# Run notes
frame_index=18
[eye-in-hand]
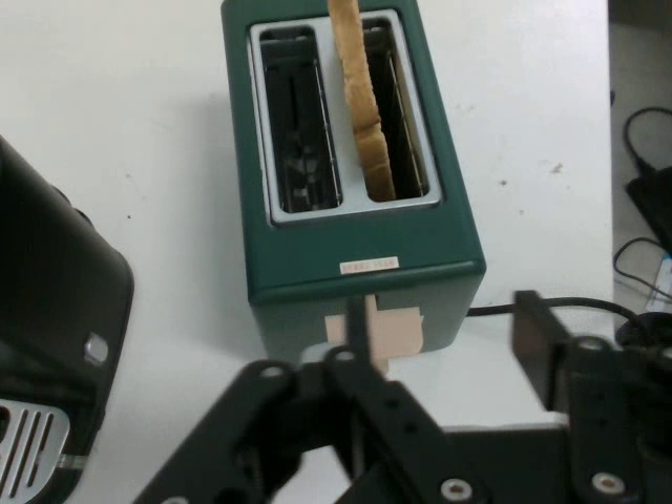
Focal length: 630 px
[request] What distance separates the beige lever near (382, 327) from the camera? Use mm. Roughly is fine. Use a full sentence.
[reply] The estimated depth of the beige lever near (382, 327) from the camera is 328 mm.
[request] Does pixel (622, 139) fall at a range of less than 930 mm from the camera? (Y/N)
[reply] N.
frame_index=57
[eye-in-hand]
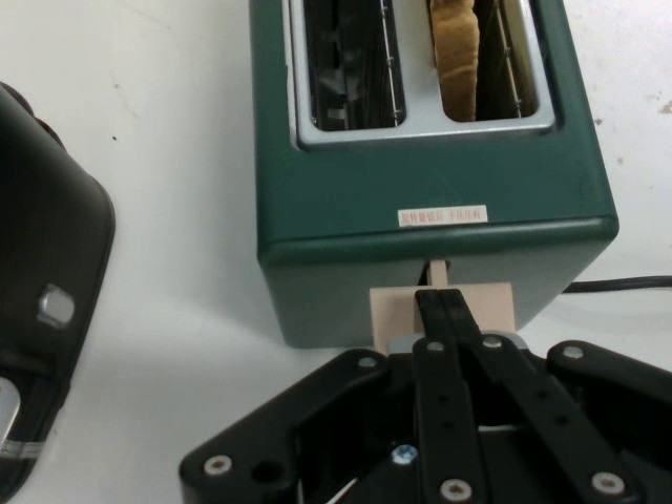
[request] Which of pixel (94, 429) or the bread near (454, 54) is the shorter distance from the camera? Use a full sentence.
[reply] Of the bread near (454, 54) and pixel (94, 429), the one nearer the lens is the bread near (454, 54).
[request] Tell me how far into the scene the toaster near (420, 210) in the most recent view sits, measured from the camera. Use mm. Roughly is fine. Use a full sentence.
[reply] The camera is separated from the toaster near (420, 210) in the most recent view by 215 mm.
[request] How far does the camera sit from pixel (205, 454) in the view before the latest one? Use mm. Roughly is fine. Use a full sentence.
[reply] The range from the camera to pixel (205, 454) in the view before the latest one is 111 mm.
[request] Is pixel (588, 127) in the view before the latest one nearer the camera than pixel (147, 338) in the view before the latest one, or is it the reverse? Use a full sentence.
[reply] The nearer to the camera, of pixel (588, 127) in the view before the latest one and pixel (147, 338) in the view before the latest one, is pixel (147, 338) in the view before the latest one.
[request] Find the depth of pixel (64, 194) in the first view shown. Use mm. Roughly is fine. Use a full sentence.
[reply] Relative to the camera, pixel (64, 194) in the first view shown sits at a depth of 526 mm.
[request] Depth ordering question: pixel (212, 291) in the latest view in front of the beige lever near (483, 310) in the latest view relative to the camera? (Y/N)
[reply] N.
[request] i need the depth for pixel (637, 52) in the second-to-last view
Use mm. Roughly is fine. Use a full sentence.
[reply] Pixel (637, 52) in the second-to-last view lies at roughly 1345 mm from the camera.
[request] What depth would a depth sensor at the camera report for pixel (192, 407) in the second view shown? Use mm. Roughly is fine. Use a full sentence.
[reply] The estimated depth of pixel (192, 407) in the second view shown from the camera is 348 mm.
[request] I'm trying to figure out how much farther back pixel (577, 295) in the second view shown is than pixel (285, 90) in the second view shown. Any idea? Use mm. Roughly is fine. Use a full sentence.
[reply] The depth of pixel (577, 295) in the second view shown exceeds that of pixel (285, 90) in the second view shown by 135 mm.
